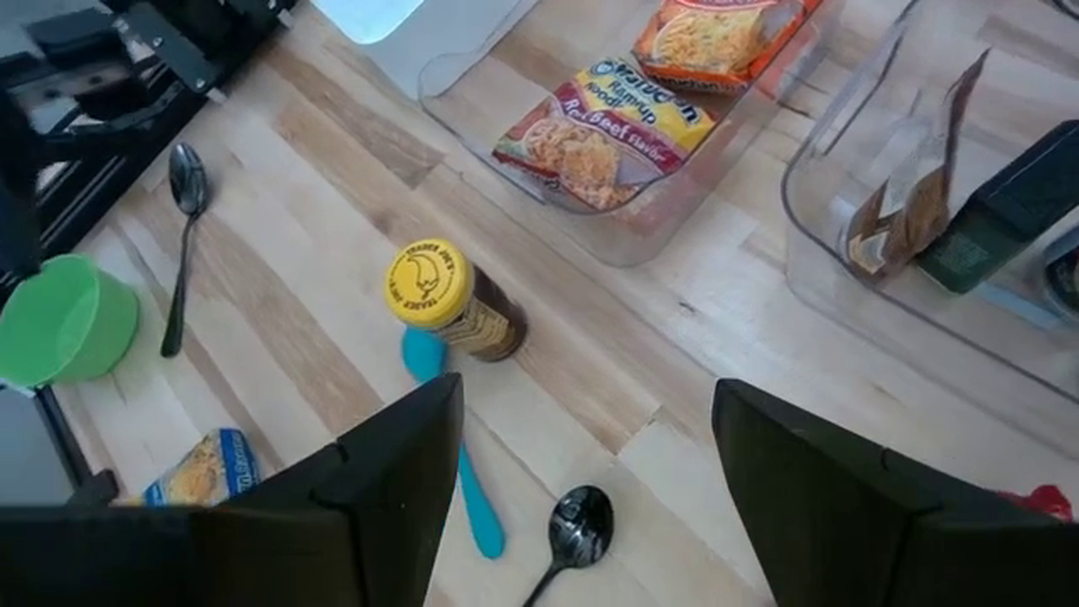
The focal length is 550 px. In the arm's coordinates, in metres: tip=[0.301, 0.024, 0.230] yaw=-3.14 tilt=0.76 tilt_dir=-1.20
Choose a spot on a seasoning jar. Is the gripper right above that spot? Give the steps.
Seasoning jar: pixel (447, 300)
Going straight down, the gripper lands at: (689, 467)
Error right in the picture ≈ -0.107 m
Error up in the picture ≈ 0.078 m
Picture right, in the arm's axes = (cos(yaw), sin(yaw)) = (cos(-3.14), sin(-3.14)) = (-1.000, -0.002)
Picture up, in the arm's axes = (-sin(yaw), cos(yaw)) = (0.002, -1.000)
Move = error right × picture right + error up × picture up = -0.107 × (-1.000, -0.002) + 0.078 × (0.002, -1.000) = (0.107, -0.078) m
Target = tip + move = (0.301, 0.024) + (0.107, -0.078) = (0.408, -0.054) m
Length of the move = √(0.107² + (-0.078)²) = 0.132 m
Lined up (within 0.02 m)? 0.132 ≥ 0.02, so no
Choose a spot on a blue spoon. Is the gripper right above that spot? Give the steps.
Blue spoon: pixel (429, 354)
Going straight down, the gripper lands at: (689, 467)
Error right in the picture ≈ -0.171 m
Error up in the picture ≈ 0.077 m
Picture right, in the arm's axes = (cos(yaw), sin(yaw)) = (cos(-3.14), sin(-3.14)) = (-1.000, -0.002)
Picture up, in the arm's axes = (-sin(yaw), cos(yaw)) = (0.002, -1.000)
Move = error right × picture right + error up × picture up = -0.171 × (-1.000, -0.002) + 0.077 × (0.002, -1.000) = (0.171, -0.077) m
Target = tip + move = (0.301, 0.024) + (0.171, -0.077) = (0.472, -0.053) m
Length of the move = √(0.171² + (-0.077)²) = 0.188 m
Lined up (within 0.02 m)? 0.188 ≥ 0.02, so no
